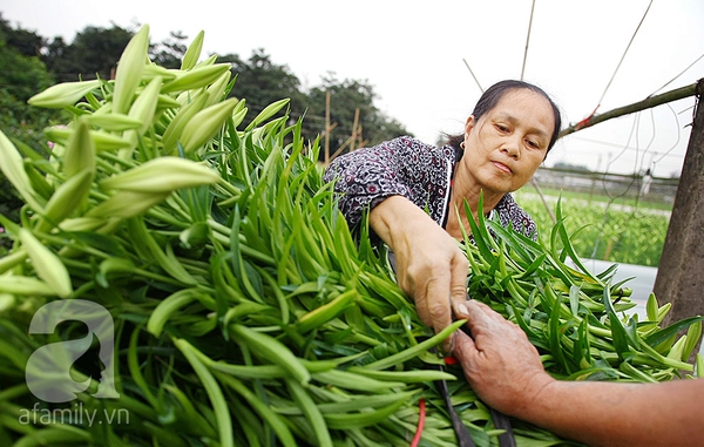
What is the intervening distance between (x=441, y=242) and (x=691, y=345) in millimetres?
482

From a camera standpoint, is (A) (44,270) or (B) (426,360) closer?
(A) (44,270)

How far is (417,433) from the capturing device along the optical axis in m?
0.47

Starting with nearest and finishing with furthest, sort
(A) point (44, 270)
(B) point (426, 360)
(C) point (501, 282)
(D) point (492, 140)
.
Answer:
1. (A) point (44, 270)
2. (B) point (426, 360)
3. (C) point (501, 282)
4. (D) point (492, 140)

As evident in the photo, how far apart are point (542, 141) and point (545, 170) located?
6.61m

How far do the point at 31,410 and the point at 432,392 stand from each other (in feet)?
1.31

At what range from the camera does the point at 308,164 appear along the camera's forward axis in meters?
0.71

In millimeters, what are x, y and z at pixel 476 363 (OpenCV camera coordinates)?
(152, 170, 550)

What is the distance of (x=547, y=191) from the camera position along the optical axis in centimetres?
1256

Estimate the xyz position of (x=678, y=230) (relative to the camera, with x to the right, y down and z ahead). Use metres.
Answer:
(0.97, 0.02, 1.35)

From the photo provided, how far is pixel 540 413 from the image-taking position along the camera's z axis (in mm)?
524

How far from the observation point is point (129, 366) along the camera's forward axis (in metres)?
0.42

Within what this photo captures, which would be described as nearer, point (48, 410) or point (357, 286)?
point (48, 410)

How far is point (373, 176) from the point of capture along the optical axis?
0.82 m

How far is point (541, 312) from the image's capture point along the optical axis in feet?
2.22

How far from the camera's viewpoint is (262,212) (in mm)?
497

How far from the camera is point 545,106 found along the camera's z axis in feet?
3.81

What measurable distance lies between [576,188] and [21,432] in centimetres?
1433

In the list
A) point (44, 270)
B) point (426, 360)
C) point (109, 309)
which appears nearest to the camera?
point (44, 270)

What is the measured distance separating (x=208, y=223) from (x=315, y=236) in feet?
0.50

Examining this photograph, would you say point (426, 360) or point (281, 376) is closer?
point (281, 376)

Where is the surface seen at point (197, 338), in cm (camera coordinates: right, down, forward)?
(-16, 12, 45)

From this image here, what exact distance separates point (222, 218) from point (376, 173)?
1.18ft
